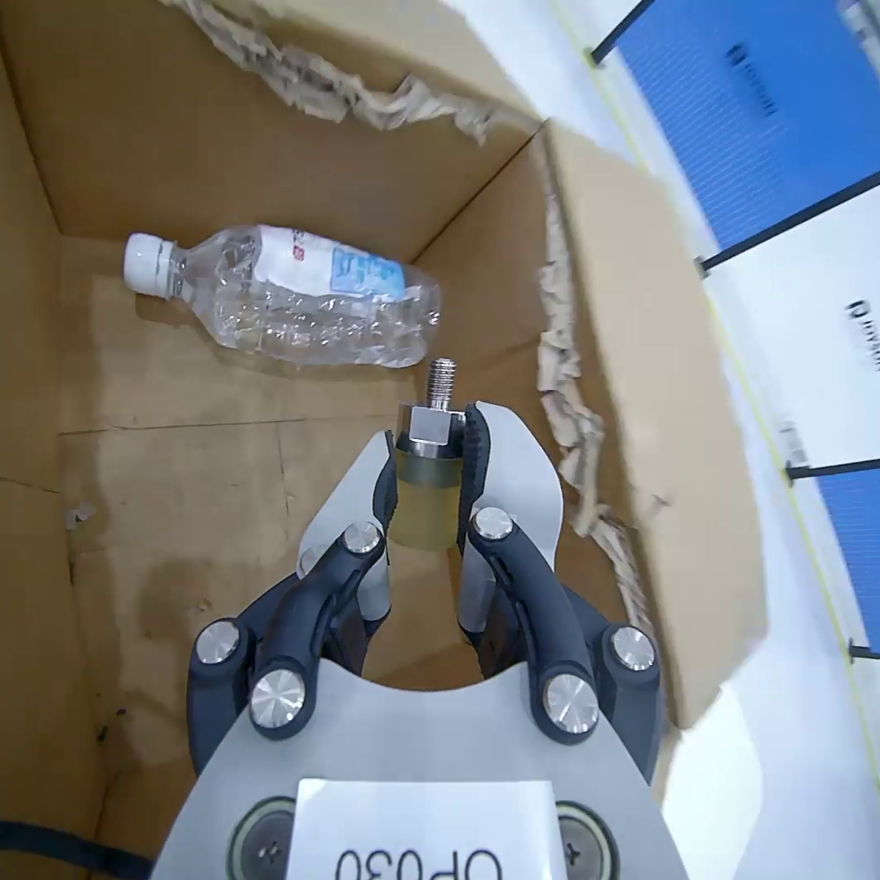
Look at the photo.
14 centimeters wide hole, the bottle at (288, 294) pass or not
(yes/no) Yes.
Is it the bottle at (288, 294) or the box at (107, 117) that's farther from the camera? bottle
